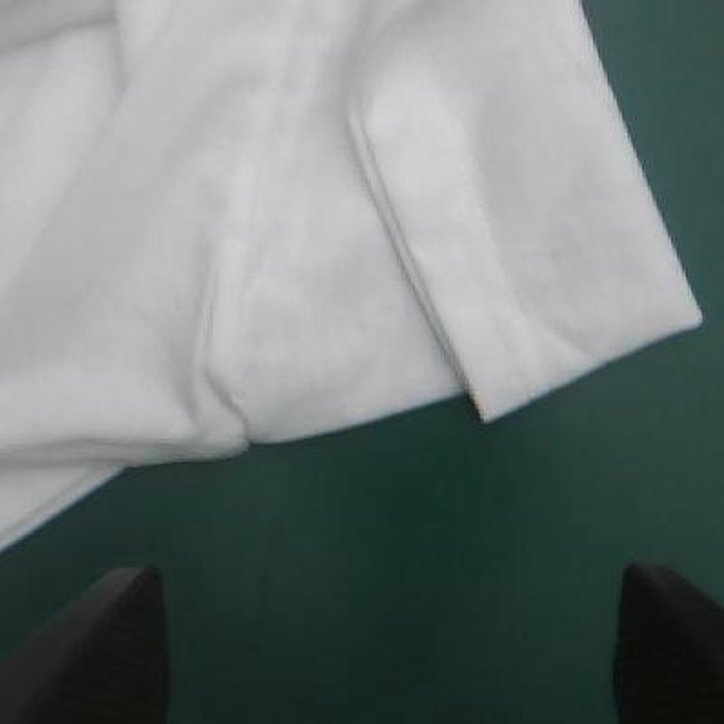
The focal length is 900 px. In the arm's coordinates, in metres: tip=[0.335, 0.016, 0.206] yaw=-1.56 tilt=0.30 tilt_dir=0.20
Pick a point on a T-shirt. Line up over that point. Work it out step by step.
T-shirt: pixel (522, 255)
Where the gripper would land: (405, 477)
Offset right in the image ≈ 0.032 m
Offset up in the image ≈ 0.063 m
Image right, in the arm's axes = (cos(yaw), sin(yaw)) = (cos(-1.56), sin(-1.56)) = (0.011, -1.000)
Image up, in the arm's axes = (-sin(yaw), cos(yaw)) = (1.000, 0.011)
Move = offset right × image right + offset up × image up = 0.032 × (0.011, -1.000) + 0.063 × (1.000, 0.011) = (0.063, -0.031) m
Target = tip + move = (0.335, 0.016) + (0.063, -0.031) = (0.398, -0.015) m
Length of the move = √(0.063² + (-0.031)²) = 0.070 m
Lined up already (within 0.02 m)? 0.070 ≥ 0.02, so no
